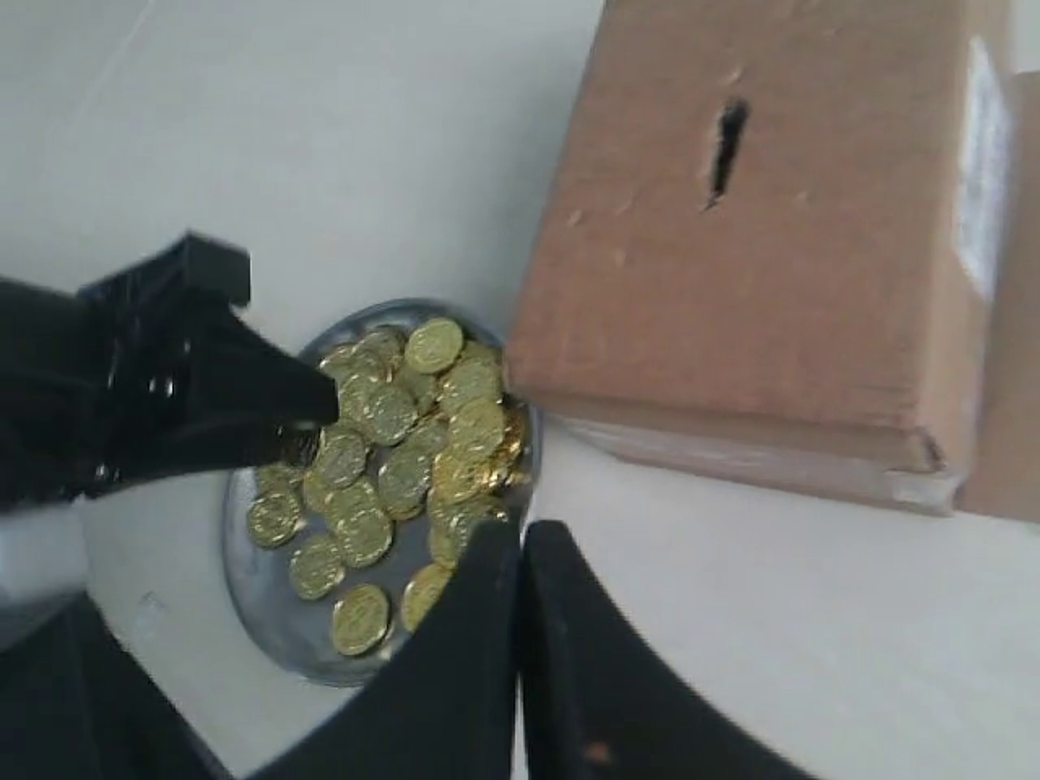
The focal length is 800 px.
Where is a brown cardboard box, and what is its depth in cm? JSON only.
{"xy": [785, 333], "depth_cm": 23.1}
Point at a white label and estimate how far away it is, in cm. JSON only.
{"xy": [987, 121], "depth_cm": 25.6}
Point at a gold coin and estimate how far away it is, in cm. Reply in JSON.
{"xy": [363, 610], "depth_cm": 38.9}
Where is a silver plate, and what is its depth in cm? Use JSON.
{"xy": [283, 624], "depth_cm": 40.9}
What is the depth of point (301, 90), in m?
0.60
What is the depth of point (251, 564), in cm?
43.5
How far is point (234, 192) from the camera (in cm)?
59.2
